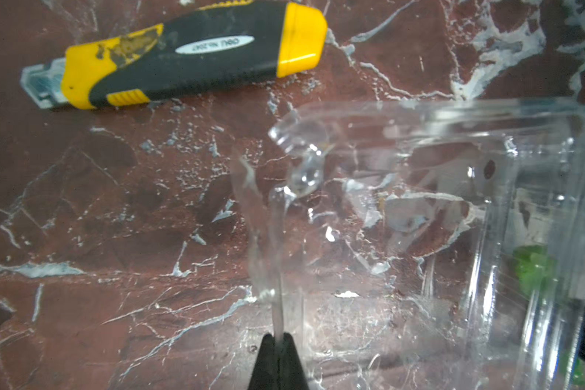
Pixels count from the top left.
Prompt: Sliding the container at <423, 194> straight sideways out of the frame, which way is the longer trip, left or right?
Response: left

Prompt: If a printed copy of the photo were rotated by 180 degrees once, where would the container at <423, 194> be, left or right?
Response: left

